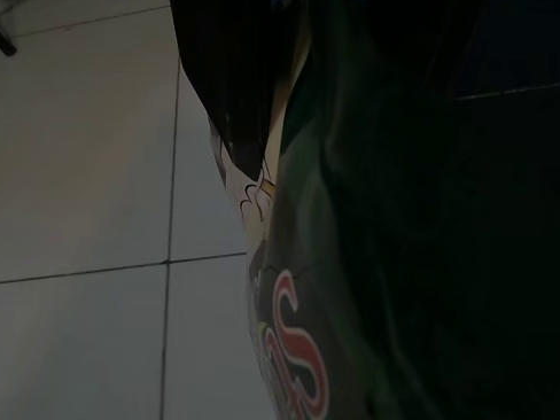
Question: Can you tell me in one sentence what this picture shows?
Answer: It is a dim close-up of a dark green, shiny plastic-looking package with part of a red letter on it, above a pale tiled floor.

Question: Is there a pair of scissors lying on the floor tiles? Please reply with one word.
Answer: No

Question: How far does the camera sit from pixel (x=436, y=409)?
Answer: 6.4 cm

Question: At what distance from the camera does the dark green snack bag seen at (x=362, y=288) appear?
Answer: 7.4 cm

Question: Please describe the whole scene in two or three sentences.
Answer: The photo is quite dark, with a glossy dark green package filling much of the right side and red, light-edged lettering near the bottom. A black pointed shape hangs down at the top, in front of a pale area with some line drawing. On the left is a floor of light square tiles with dark grout lines, and a small dark object pokes in at the upper left edge.

